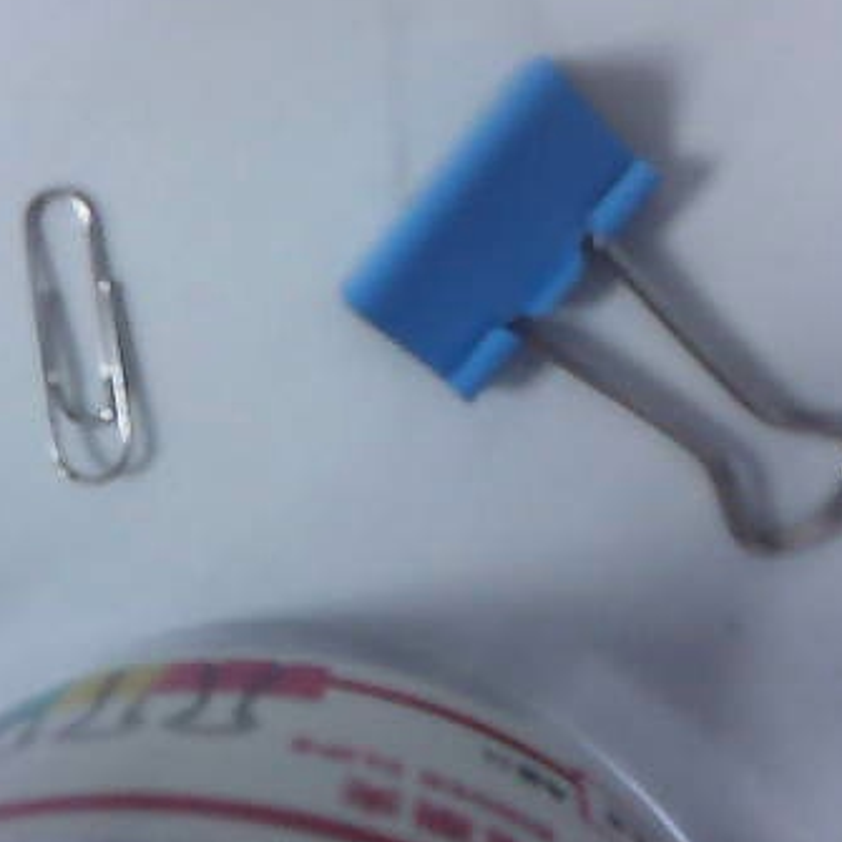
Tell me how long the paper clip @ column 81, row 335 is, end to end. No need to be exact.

28 millimeters

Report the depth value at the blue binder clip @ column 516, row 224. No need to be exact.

97 millimeters

